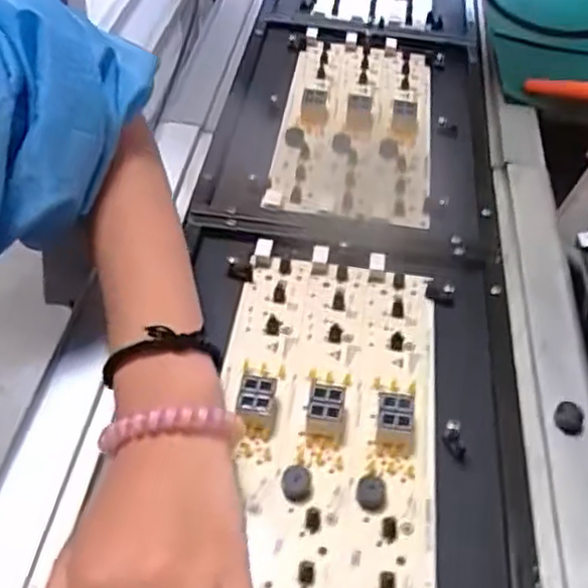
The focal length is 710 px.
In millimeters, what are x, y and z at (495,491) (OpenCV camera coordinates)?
(113, 111, 402)

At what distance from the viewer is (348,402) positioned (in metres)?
0.442

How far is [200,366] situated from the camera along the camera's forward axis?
0.366m

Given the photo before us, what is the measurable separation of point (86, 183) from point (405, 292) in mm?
228

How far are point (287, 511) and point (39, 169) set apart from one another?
0.729 feet

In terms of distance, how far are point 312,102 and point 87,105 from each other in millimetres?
293

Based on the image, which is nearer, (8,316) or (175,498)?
(175,498)

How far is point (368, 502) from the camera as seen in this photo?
39.5 centimetres

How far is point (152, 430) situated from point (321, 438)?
0.114 metres

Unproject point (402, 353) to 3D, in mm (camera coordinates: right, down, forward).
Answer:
(70, 39, 463)

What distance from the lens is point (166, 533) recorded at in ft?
0.999

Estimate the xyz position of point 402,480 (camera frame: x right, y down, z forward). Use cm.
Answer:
(6.1, 10.5, 40.7)

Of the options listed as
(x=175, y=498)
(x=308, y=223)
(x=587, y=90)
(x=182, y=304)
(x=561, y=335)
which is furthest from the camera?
(x=587, y=90)

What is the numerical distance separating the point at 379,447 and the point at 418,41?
46.8 cm

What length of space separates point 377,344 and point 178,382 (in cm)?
15.4

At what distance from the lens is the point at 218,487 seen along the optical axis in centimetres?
33.2

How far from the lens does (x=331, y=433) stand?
1.374 feet

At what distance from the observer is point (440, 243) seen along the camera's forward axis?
1.723 feet

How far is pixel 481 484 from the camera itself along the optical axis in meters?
0.406

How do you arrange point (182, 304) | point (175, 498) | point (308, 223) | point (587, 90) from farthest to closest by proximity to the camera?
point (587, 90) → point (308, 223) → point (182, 304) → point (175, 498)

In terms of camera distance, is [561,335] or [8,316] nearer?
[561,335]

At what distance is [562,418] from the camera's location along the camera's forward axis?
42.0 centimetres

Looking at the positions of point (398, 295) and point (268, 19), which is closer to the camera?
point (398, 295)
